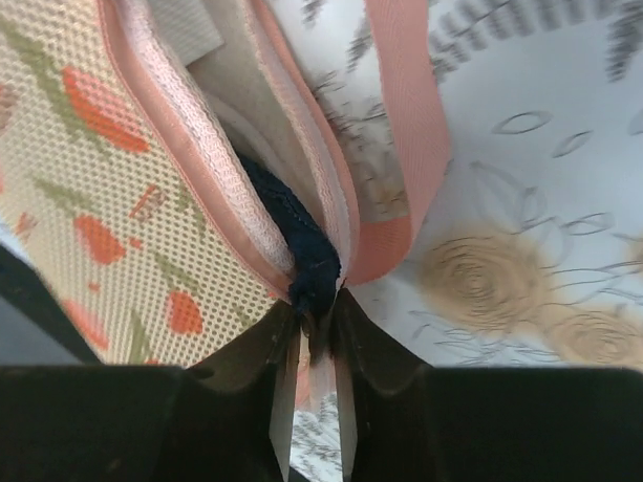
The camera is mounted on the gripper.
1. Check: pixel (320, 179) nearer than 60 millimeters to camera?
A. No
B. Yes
A. No
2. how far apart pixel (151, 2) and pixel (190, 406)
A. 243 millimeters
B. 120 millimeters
B. 120 millimeters
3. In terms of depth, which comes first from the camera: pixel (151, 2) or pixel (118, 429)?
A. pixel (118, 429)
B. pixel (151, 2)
A. pixel (118, 429)
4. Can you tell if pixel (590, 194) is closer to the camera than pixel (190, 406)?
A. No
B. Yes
A. No
